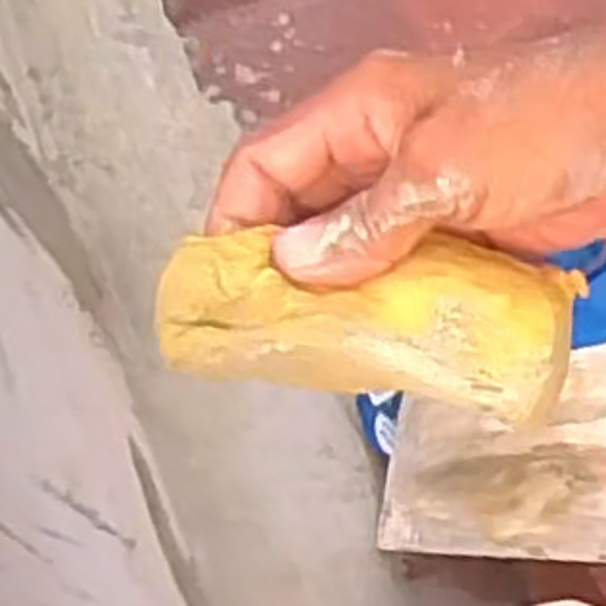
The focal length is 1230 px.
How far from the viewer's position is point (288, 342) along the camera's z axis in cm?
35.5

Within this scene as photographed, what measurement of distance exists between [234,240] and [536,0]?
125.9 centimetres

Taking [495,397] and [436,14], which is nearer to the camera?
[495,397]

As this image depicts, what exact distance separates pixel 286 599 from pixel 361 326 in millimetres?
876

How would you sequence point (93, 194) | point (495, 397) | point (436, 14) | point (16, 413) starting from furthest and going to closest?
point (436, 14), point (93, 194), point (16, 413), point (495, 397)

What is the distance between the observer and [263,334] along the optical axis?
35.7 cm

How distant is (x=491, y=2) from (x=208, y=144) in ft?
1.329

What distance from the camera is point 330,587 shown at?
1195 mm

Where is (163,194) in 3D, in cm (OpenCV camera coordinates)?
(-14.7, -11.6, 137.1)

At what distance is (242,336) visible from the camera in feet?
1.174

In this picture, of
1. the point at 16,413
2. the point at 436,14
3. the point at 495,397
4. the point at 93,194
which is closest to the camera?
the point at 495,397

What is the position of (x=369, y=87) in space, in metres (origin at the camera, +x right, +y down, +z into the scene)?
(0.020, -0.063, 0.365)

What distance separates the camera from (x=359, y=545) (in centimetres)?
126.5

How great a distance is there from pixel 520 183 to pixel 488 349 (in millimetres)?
49

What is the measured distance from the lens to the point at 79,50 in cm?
143.3

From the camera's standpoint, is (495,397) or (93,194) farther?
(93,194)

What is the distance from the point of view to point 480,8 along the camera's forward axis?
153.1 cm

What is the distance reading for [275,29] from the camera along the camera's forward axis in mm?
1520

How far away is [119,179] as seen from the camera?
4.483ft

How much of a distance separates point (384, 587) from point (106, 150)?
556 mm

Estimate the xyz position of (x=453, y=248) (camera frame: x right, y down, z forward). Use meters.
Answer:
(0.045, -0.016, 0.367)

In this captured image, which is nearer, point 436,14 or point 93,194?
point 93,194

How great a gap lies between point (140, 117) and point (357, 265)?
1.089 m
